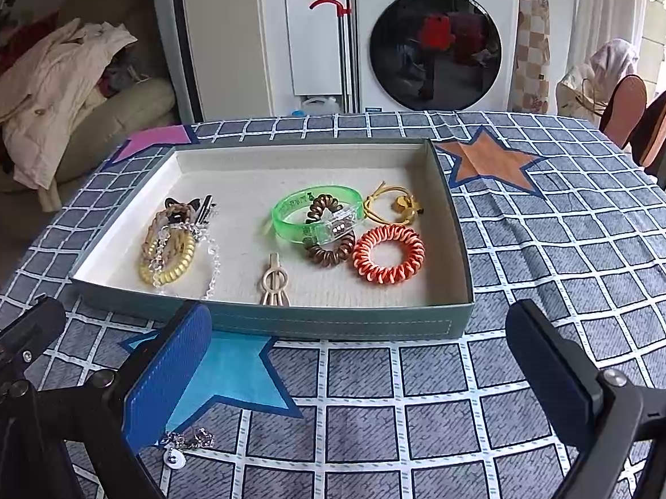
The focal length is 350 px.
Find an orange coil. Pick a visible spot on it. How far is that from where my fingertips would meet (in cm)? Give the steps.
Where the fingertips would meet: at (360, 300), depth: about 12.9 cm
Orange coil: at (393, 232), depth: about 27.3 cm
Ahead = object depth - fingertip depth = 27.3 - 12.9 = 14.4 cm
Right of the fingertips: about 2.7 cm
Down from the fingertips: about -1.4 cm
Distance = sqrt(ahead^2 + right^2 + down^2) = sqrt(14.4^2 + 2.7^2 + (-1.4)^2) = 14.7 cm
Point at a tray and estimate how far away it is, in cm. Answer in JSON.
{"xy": [440, 312], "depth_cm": 18.7}
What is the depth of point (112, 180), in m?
0.39
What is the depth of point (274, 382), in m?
0.18
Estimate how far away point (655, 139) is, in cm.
69.1
